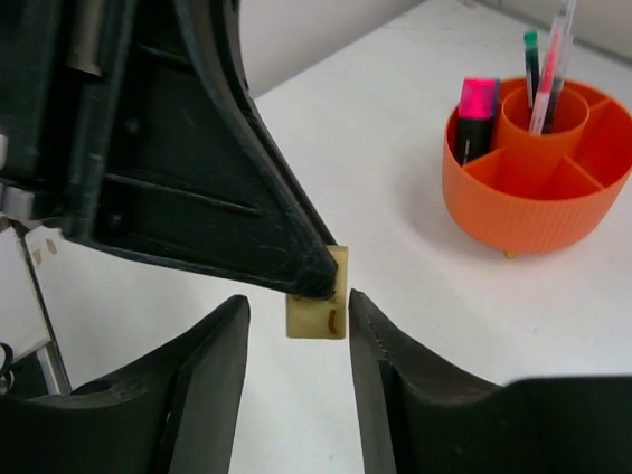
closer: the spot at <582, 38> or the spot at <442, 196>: spot at <442, 196>
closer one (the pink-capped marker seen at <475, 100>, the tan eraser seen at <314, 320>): tan eraser
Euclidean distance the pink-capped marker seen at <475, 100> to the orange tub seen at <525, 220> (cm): 11
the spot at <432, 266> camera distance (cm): 41
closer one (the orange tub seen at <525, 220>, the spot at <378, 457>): spot at <378, 457>
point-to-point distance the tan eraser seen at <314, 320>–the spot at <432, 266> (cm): 28
